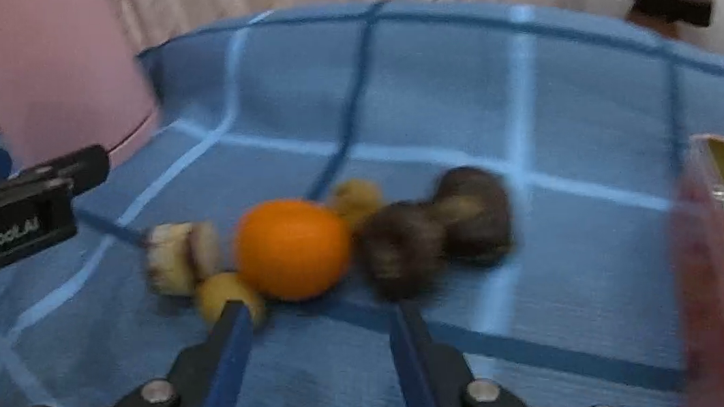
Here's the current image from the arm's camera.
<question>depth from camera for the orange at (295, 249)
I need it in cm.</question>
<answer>Approximately 15.8 cm.</answer>
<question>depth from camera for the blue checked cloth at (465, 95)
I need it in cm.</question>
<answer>Approximately 23.7 cm.</answer>
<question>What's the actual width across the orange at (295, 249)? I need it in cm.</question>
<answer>Approximately 4.6 cm.</answer>
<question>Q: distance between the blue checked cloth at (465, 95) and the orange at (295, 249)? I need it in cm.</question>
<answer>Approximately 15.2 cm.</answer>
